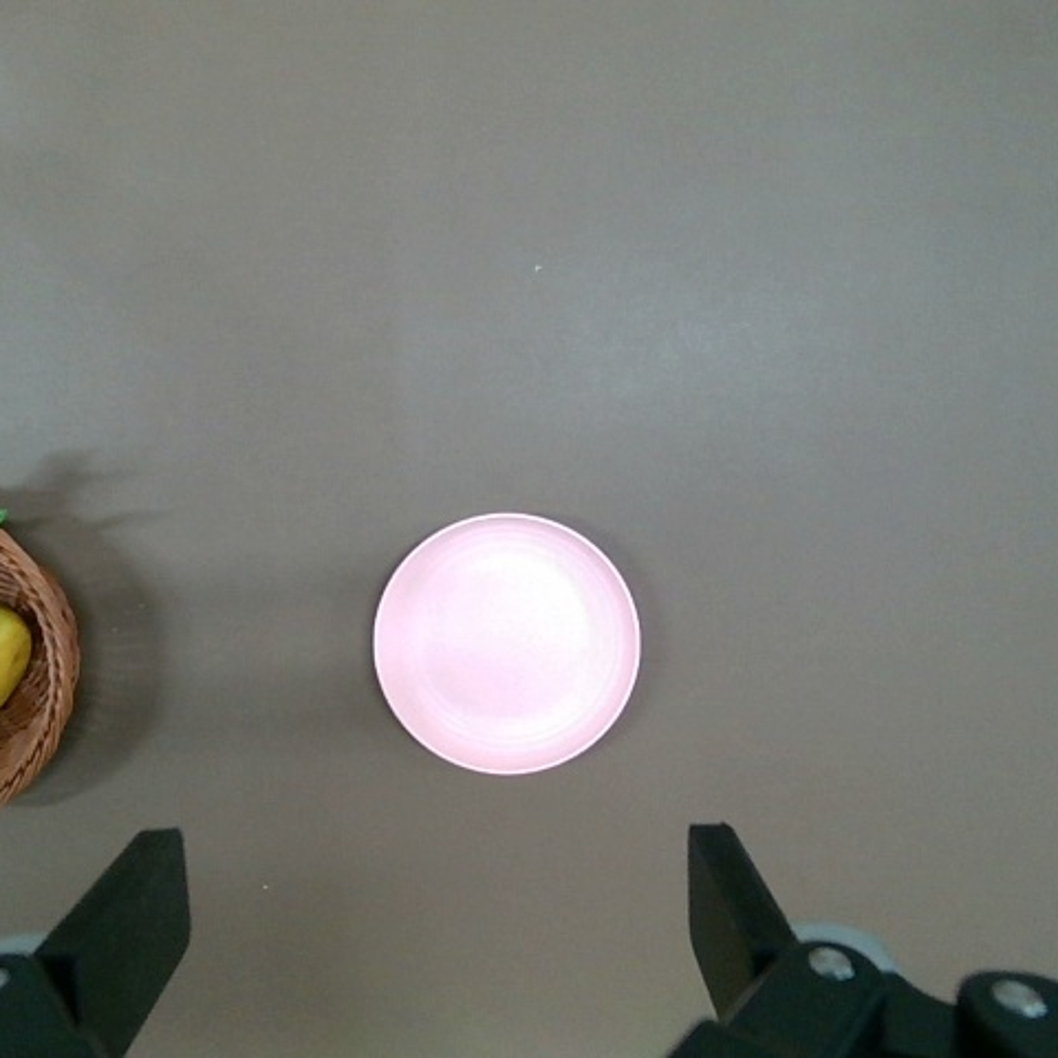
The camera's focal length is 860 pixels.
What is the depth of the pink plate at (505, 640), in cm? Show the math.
Actual span ≈ 19.5 cm
Opposite edges: (375, 643), (638, 643)
Span in the image = 638 − 375 = 263 px
Distance = focal length × actual span ÷ span in the image = 860 × 19.5 ÷ 263 = 63.8 cm
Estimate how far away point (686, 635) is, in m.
0.65
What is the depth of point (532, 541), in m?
0.63
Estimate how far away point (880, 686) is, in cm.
64.7
